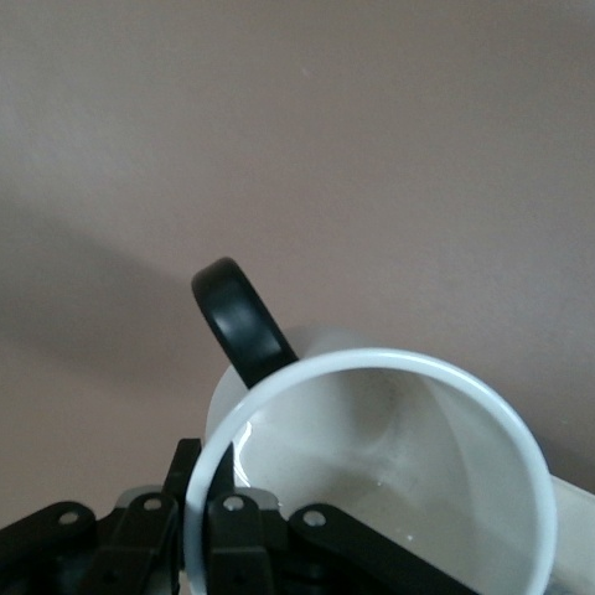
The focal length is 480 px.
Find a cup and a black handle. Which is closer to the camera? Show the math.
Cup: at (391, 460), depth: about 20.0 cm
Black handle: at (237, 316), depth: about 13.3 cm
Depths: 13.3 < 20.0
Closer: black handle
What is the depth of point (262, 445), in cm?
20.7
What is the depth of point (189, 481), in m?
0.13
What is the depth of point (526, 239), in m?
0.37
